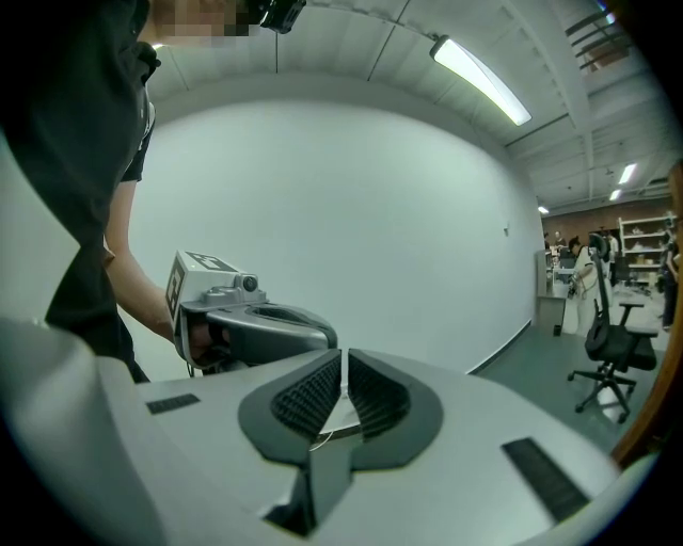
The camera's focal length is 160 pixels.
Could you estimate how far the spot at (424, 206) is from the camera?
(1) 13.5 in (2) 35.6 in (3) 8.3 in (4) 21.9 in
2
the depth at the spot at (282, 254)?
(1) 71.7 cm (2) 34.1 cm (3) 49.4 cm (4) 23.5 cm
1
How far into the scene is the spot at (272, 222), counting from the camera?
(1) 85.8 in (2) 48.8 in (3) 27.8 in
3
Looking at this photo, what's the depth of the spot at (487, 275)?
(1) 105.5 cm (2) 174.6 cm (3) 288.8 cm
1
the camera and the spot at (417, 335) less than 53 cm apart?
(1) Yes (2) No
2
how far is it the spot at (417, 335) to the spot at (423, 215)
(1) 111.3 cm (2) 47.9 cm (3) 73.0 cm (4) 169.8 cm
3
